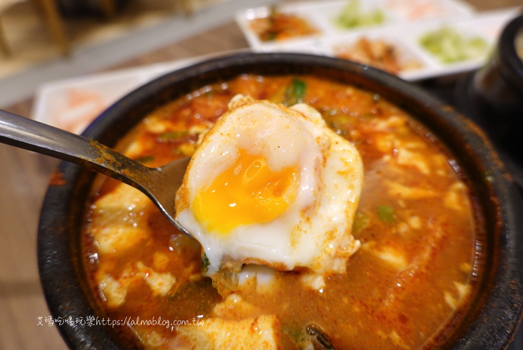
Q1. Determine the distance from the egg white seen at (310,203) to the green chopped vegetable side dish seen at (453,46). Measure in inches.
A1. 11.3 in.

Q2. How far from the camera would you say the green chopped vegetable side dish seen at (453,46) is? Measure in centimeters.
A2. 35.4 cm.

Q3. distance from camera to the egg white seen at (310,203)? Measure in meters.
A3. 0.133 m.

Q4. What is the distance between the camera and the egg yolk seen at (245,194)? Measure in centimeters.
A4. 13.1 cm.

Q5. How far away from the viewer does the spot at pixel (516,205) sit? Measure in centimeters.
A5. 13.9 cm.

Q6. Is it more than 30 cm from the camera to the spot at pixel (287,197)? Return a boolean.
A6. False

